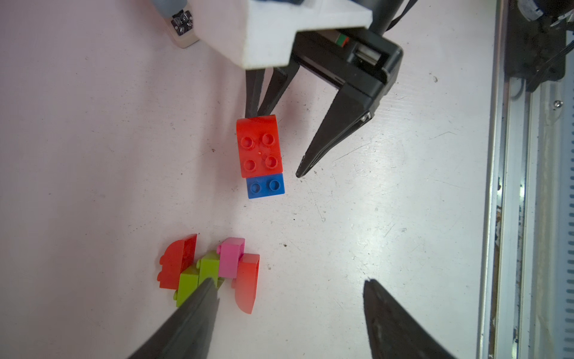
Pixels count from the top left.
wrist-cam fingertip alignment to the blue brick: left 2.0 centimetres, then up 0.4 centimetres
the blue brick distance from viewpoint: 17.1 centimetres
